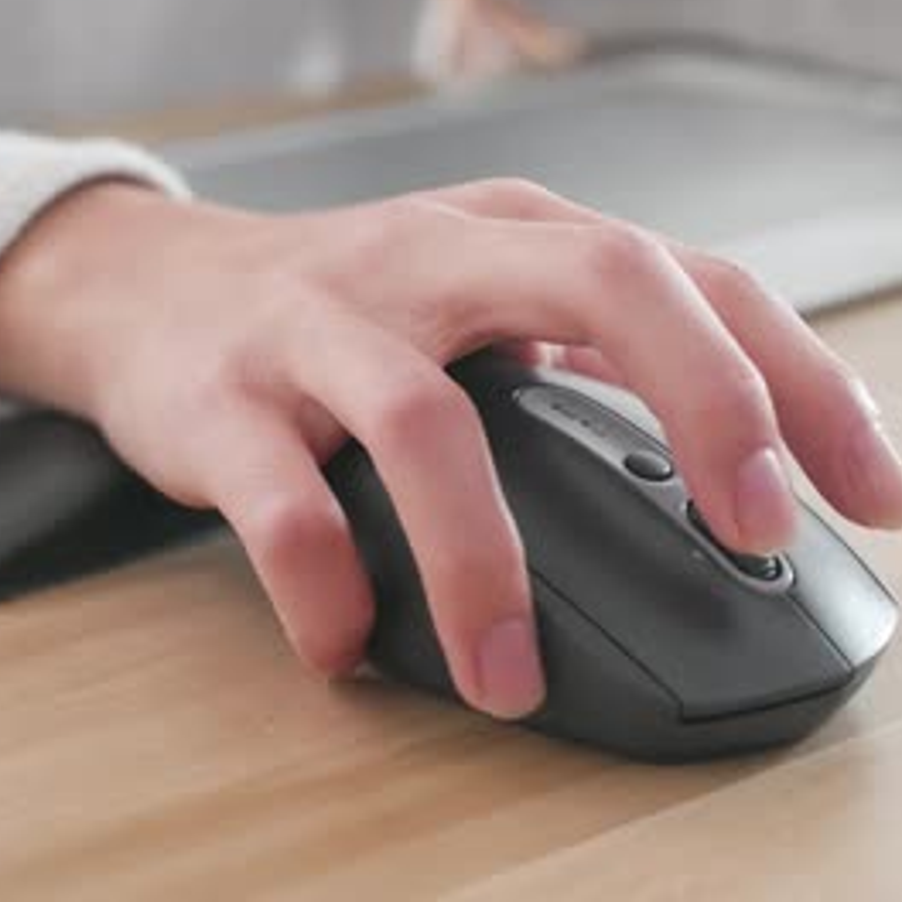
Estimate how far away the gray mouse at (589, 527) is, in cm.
42.3
